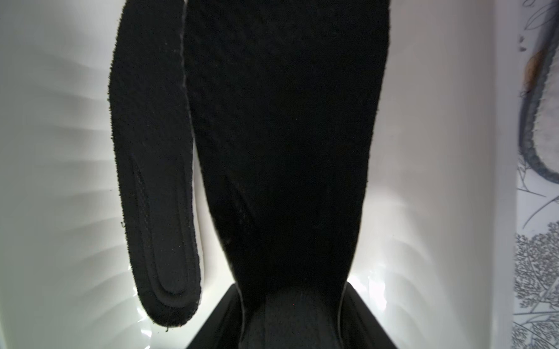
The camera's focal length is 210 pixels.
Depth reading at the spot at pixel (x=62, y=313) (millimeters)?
~139 mm

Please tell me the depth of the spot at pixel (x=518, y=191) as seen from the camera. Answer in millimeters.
~128 mm

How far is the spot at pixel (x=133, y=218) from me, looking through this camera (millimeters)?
~153 mm

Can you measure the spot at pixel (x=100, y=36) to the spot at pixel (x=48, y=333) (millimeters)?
~177 mm

